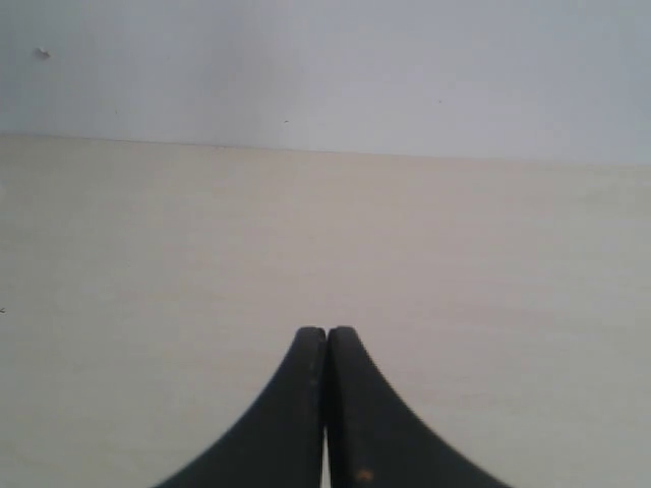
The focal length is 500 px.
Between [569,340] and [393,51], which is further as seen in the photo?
[393,51]

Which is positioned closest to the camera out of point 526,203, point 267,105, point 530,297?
point 530,297

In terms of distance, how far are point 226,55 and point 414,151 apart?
0.930 feet

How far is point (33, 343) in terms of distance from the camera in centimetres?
38.7

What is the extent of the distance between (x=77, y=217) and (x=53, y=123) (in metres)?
0.273

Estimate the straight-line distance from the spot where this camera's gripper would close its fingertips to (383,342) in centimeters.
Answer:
28.3

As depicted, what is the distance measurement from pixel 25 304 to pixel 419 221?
386mm

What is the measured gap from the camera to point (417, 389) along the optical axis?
1.160 ft

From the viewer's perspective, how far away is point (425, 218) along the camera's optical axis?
0.563 m

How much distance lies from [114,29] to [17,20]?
0.136 meters

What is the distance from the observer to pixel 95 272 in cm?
46.5

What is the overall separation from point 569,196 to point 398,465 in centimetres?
62.2

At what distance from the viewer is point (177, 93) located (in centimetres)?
69.7

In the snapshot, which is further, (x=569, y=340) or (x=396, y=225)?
(x=396, y=225)

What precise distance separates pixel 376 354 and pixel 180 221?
27.6cm

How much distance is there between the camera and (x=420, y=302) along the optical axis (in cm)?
43.6

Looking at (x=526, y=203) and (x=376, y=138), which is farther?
(x=376, y=138)

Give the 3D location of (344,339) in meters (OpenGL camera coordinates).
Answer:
(0.004, -0.025, -0.109)

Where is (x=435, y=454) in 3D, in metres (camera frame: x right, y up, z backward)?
(0.015, -0.031, -0.068)

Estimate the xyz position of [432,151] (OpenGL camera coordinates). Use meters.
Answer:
(0.151, 0.100, -0.693)

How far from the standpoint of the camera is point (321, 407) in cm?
9.4

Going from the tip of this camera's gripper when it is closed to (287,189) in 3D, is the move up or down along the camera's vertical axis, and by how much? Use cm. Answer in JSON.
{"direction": "up", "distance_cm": 7.6}

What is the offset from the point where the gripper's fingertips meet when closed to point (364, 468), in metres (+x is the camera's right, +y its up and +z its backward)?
(0.004, 0.003, 0.056)

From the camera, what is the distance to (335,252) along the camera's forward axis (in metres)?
0.500

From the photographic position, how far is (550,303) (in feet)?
1.438

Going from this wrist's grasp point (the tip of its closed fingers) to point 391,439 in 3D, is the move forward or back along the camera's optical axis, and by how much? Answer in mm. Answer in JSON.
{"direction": "back", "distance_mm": 48}

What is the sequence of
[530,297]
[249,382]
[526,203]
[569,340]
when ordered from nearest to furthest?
1. [249,382]
2. [569,340]
3. [530,297]
4. [526,203]
